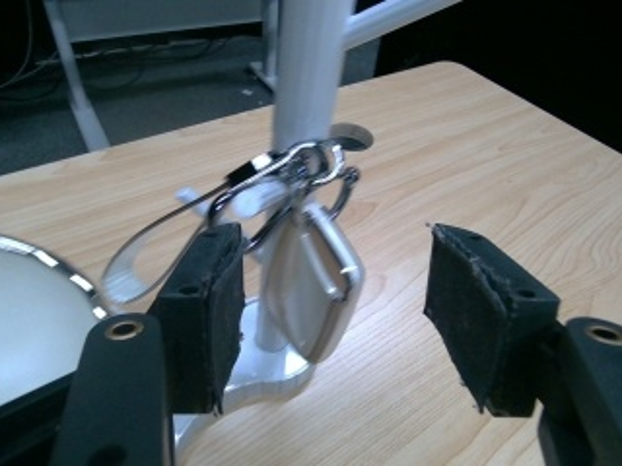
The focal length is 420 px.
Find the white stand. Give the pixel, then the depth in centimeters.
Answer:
(306, 66), 12.2 centimeters

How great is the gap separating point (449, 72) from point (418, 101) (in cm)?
9.9

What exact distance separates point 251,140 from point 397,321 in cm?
21.9

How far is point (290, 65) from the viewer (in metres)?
0.124

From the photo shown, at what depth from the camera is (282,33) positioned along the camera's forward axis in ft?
0.397

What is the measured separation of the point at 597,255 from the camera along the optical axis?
0.346m

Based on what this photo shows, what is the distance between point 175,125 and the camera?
150.4cm

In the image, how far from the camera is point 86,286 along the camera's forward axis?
0.570ft

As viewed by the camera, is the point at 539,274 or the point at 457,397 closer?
the point at 457,397

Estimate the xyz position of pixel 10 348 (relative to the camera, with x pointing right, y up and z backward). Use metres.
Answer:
(-0.140, -0.054, -0.190)

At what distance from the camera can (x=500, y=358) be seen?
74mm

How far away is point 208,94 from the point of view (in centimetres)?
167.0

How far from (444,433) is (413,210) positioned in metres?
0.180

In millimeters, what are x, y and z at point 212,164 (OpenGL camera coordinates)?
(-87, 61, -370)

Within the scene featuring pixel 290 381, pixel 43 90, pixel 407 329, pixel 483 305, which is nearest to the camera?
pixel 483 305

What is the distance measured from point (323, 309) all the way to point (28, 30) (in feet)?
6.076

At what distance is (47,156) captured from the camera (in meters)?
1.321

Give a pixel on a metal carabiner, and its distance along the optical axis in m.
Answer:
(311,166), 0.132 m

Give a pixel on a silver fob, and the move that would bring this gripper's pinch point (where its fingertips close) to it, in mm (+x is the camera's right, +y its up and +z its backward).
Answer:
[313,282], offset (-5, -9, -30)

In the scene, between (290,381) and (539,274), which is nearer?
(290,381)
